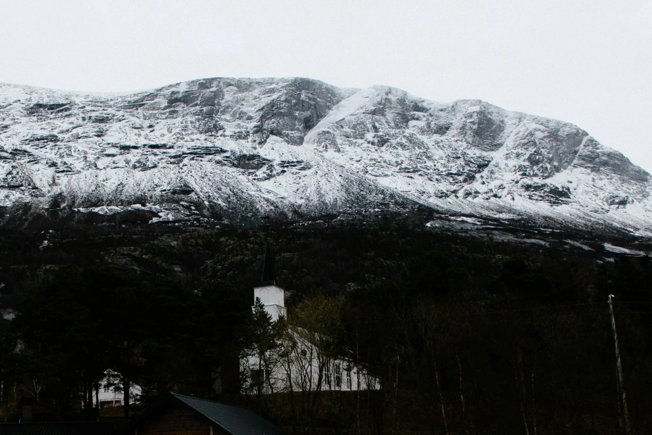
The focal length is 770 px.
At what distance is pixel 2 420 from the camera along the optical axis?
5315cm

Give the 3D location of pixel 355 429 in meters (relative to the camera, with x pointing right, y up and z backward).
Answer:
(1.69, -12.58, -45.18)

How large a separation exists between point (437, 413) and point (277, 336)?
1234 centimetres

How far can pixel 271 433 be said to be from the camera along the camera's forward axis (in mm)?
38106

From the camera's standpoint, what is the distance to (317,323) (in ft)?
157

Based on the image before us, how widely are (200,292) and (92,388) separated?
9.99 meters

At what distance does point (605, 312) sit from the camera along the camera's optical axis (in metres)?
53.4

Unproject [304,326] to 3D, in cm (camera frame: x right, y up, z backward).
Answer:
(-146, -707, -4906)

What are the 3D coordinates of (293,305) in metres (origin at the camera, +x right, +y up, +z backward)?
(-2.60, -6.95, -59.64)

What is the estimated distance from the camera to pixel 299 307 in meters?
51.6

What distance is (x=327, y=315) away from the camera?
1894 inches

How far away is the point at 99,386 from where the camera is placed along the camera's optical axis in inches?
1971

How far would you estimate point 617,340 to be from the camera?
3093cm

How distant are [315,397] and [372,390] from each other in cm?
362

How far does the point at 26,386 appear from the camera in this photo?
61.6m

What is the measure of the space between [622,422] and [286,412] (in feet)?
75.9
